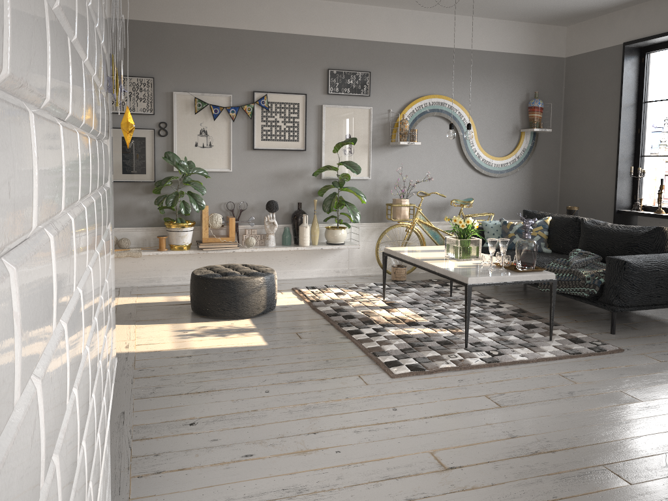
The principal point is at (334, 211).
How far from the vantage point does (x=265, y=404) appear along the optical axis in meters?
3.02

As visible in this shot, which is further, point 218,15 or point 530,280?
point 218,15

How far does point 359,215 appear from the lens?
6.17 meters

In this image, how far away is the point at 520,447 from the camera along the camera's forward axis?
261 cm

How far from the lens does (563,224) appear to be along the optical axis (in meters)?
5.67

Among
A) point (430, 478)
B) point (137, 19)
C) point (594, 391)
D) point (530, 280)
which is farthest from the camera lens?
point (137, 19)

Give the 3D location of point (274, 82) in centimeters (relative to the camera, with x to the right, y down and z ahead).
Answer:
(-62, -136, 609)

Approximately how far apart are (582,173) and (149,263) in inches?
200

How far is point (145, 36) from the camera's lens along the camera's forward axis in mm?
5651

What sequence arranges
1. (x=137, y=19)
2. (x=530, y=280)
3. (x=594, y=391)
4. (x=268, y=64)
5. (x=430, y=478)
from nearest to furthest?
(x=430, y=478) → (x=594, y=391) → (x=530, y=280) → (x=137, y=19) → (x=268, y=64)

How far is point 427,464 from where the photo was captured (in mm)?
2444

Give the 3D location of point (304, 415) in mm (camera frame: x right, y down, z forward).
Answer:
(-146, 1029, 2899)

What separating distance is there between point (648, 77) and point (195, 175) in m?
5.00

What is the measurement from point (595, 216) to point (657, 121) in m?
41.7

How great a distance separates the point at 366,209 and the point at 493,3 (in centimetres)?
261

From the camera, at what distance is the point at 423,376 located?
345 centimetres

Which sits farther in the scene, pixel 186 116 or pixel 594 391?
pixel 186 116

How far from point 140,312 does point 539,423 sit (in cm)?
328

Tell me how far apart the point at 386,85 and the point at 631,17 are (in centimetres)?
271

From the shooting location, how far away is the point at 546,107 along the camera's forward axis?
7.18 meters

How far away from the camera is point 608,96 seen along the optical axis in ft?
21.5

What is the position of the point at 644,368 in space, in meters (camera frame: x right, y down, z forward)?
(1.97, 1.00, 3.66)
